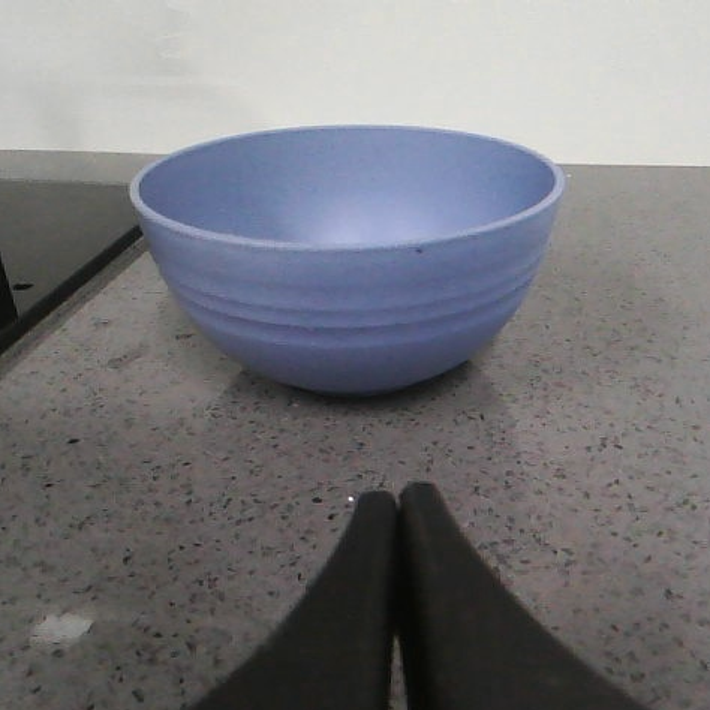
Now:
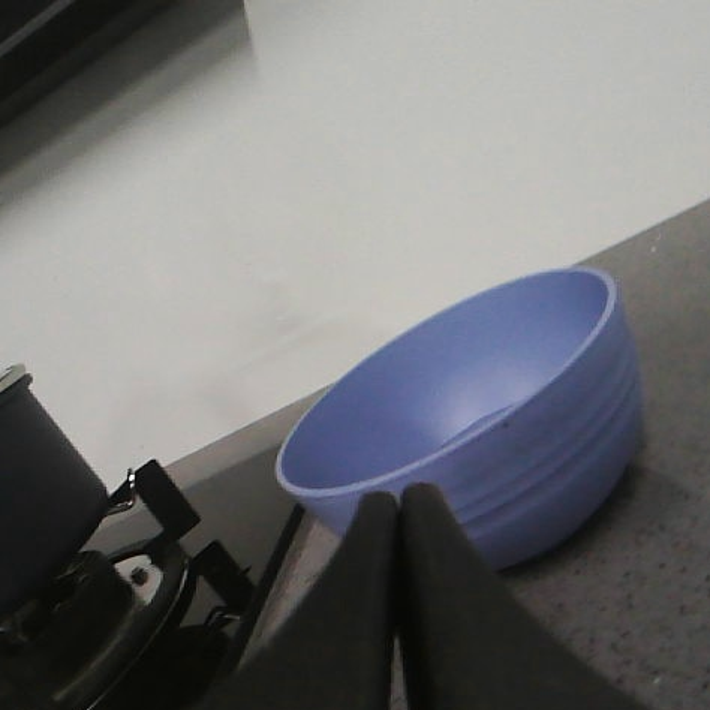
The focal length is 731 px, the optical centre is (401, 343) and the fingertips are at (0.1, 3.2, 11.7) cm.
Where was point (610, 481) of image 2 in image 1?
[457, 358]
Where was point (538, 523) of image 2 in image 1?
[385, 361]
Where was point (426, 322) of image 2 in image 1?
[341, 128]
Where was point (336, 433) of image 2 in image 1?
[200, 187]
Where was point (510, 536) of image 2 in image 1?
[353, 361]
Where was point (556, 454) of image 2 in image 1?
[442, 303]
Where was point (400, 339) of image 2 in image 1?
[305, 131]
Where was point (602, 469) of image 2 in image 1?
[463, 342]
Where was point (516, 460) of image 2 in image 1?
[408, 290]
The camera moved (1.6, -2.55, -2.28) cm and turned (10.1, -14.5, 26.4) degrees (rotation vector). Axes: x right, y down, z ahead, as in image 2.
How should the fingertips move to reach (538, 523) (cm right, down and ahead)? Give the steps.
Match in image 1: (385, 361)
Lens distortion: small
With the camera's turn undone = (385, 361) rotated by (-10.1, 14.5, -26.4) degrees = (609, 452)
Shift in x = 609 - 538 = 71 px
Pixels from centre = 609 - 401 = 208 px
Depth = (focal length × move right - pixels from centre × move ahead) / shift = (731 × 1.6 - 208 × (-2.28)) / 71 = (1169.6 - (-474.24)) / 71 = 1643.84 / 71 = 23.2 cm
Right of the camera = (x - centre x) × depth / focal length = (538 - 401) × 23.2 / 731 = 4.3 cm
Down from the camera = (y - centre y) × depth / focal length = (523 - 343) × 23.2 / 731 = 5.7 cm
Offset = (right, down, depth) - fingertips = (4.3, 5.7, 23.2) - (0.1, 3.2, 11.7) = (4.2, 2.5, 11.5) cm
Would the fingertips close on that exact spot? no
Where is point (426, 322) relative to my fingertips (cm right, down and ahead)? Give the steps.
Match in image 1: (341, 128)
Lens distortion: small
With the camera's turn undone = (341, 128) rotated by (-10.1, 14.5, -26.4) degrees = (462, 265)
Shift in y = 265 - 322 = -57 px
Pixels from centre = 265 - 343 = -78 px
Depth = (focal length × move down - pixels from centre × move ahead) / shift = (731 × (-2.55) - (-78) × (-2.28)) / (-57) = (-1864.05 - 177.84) / (-57) = -2041.89 / (-57) = 35.8 cm
Right of the camera = (x - centre x) × depth / focal length = (426 - 401) × 35.8 / 731 = 1.2 cm
Down from the camera = (y - centre y) × depth / focal length = (322 - 343) × 35.8 / 731 = -1.0 cm
Offset = (right, down, depth) - fingertips = (1.2, -1.0, 35.8) - (0.1, 3.2, 11.7) = (1.1, -4.2, 24.1) cm
Would the fingertips close on that exact spot? no
